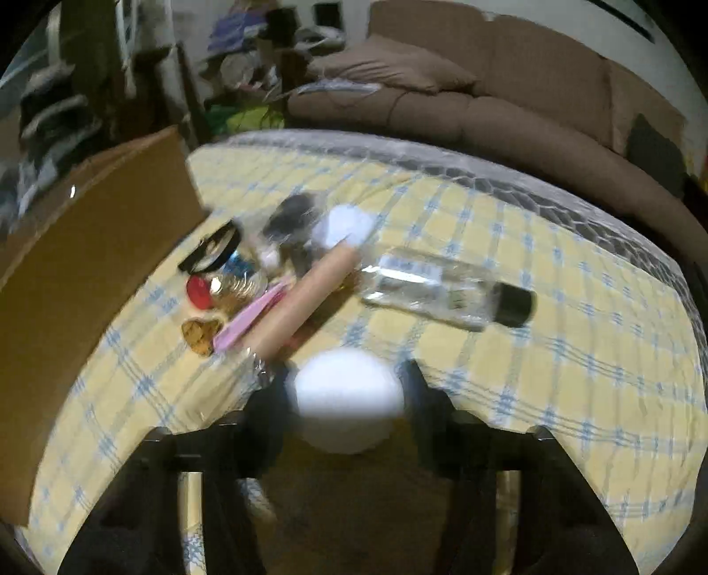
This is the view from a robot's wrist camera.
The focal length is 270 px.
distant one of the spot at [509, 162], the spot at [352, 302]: The spot at [509, 162]
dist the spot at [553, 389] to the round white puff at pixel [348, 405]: 113 mm
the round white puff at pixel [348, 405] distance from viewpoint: 97 mm
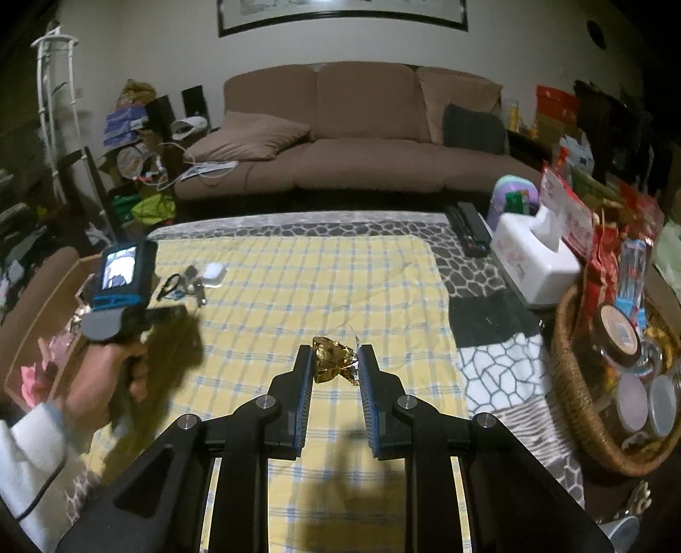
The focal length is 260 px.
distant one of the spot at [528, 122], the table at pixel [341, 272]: The spot at [528, 122]
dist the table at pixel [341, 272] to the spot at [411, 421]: 370 mm
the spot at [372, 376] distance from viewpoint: 93 mm
